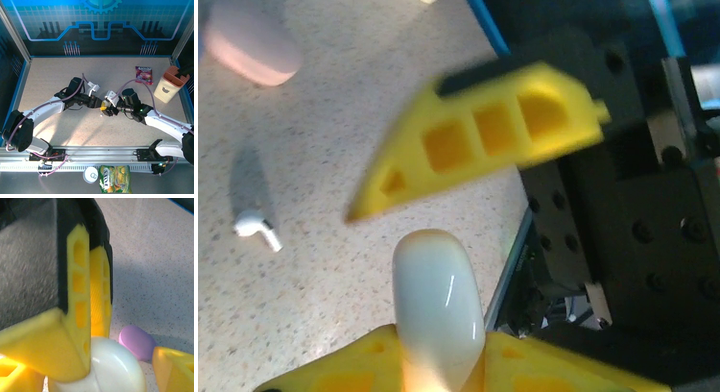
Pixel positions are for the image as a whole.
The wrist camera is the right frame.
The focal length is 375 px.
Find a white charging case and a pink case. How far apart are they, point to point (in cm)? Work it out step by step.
White charging case: pixel (437, 314), depth ≈ 7.9 cm
Pink case: pixel (253, 48), depth ≈ 23.4 cm
Gap in the image plane ≈ 17.3 cm
Depth gap = 23.4 - 7.9 = 15.5 cm
Distance = √(gap in the image plane² + depth gap²) = √(17.3² + 15.5²) = 23.2 cm
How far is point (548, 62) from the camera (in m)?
0.085
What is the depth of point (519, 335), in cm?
40.7
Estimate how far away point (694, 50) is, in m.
0.523
